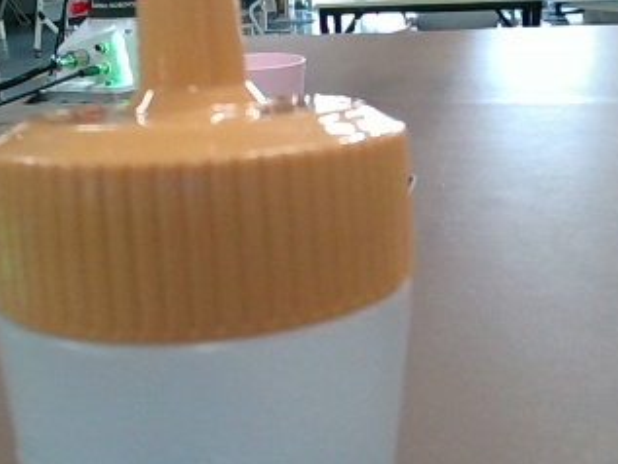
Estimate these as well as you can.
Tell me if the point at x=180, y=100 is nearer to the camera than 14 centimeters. Yes
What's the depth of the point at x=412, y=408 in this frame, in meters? About 0.341 meters
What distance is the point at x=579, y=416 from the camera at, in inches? About 13.0 inches
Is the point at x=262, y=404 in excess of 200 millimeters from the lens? No
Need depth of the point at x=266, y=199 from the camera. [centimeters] About 6.9 centimeters
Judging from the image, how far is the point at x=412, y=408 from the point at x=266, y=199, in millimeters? About 288 millimeters
